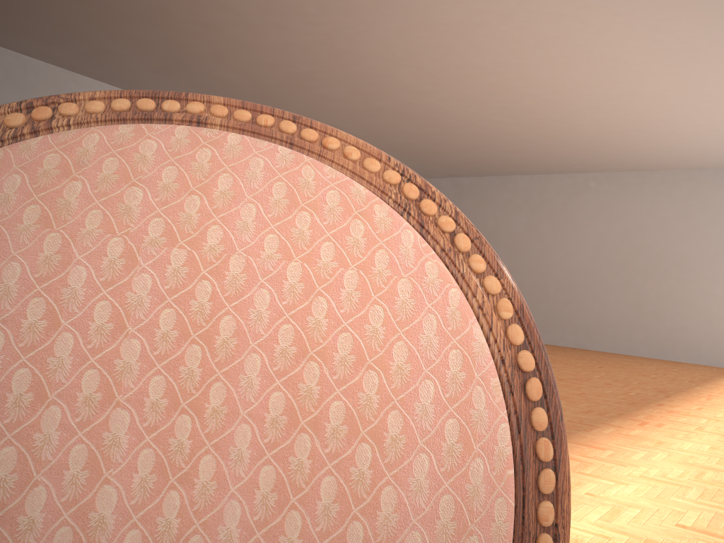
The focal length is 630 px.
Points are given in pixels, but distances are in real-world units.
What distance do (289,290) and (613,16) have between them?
7.51m

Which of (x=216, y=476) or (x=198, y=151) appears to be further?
(x=198, y=151)

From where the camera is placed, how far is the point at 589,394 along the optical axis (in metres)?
6.37

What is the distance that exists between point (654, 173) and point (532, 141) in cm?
331

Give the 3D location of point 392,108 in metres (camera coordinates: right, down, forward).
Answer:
(0.52, -2.94, 10.80)

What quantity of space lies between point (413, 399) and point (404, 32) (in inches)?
313

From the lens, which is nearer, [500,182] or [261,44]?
[261,44]

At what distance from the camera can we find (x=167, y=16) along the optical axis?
7.83m

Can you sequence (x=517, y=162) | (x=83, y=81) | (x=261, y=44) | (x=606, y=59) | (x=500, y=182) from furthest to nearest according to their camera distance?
(x=500, y=182)
(x=517, y=162)
(x=83, y=81)
(x=261, y=44)
(x=606, y=59)

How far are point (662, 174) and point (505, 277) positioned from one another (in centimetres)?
1468

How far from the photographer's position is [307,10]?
7.28m

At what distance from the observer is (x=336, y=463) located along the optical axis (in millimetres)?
269

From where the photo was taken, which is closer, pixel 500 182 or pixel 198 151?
pixel 198 151

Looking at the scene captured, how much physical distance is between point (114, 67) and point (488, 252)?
11.1m

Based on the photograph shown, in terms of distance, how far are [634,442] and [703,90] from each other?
6.36 m

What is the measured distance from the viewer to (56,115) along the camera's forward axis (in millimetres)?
313

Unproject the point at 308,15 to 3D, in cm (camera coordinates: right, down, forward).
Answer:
(-63, -311, 739)

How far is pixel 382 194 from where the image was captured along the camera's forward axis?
323mm

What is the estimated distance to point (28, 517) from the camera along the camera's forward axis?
0.25m

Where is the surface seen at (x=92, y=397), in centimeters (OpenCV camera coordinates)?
(-11, 5, 27)

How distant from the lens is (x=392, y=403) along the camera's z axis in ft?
0.90

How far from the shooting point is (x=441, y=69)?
28.6 ft

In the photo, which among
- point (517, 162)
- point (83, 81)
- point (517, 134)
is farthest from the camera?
point (517, 162)
